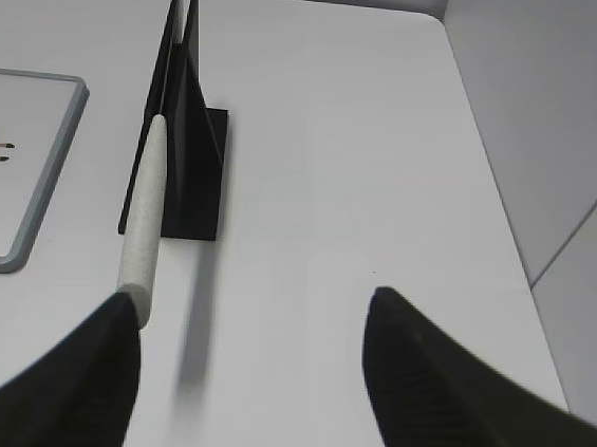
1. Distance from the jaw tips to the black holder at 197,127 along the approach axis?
12.0 inches
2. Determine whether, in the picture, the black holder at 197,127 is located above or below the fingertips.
above
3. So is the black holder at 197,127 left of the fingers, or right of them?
left
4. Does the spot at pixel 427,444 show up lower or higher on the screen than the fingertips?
lower
